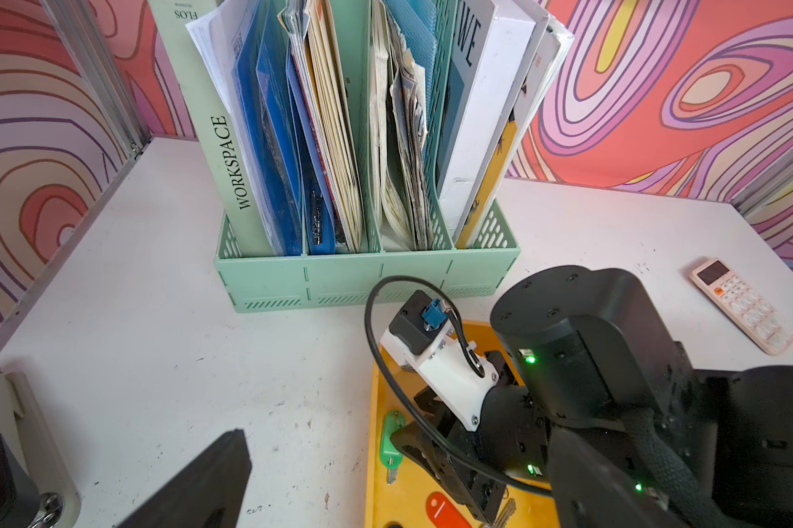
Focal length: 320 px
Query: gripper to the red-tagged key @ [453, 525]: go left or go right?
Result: right
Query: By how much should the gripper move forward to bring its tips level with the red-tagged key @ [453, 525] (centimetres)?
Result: about 9.3 centimetres
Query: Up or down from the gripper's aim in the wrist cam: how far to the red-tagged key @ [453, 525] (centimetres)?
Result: 22.7 centimetres down
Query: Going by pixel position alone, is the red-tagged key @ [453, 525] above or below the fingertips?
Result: below
